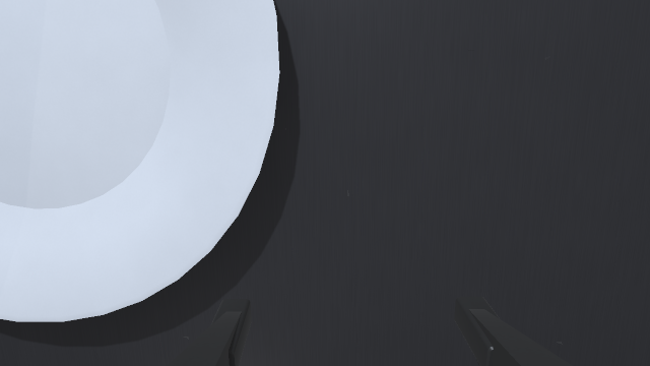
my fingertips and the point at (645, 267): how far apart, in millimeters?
167 millimetres

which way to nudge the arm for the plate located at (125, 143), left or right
left

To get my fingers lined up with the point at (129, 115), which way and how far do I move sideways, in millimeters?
102 millimetres to the left

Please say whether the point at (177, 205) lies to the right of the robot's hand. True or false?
false

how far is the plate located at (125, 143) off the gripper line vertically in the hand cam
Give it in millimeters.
42 millimetres up

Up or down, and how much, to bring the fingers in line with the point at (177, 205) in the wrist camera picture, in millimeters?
14 millimetres up

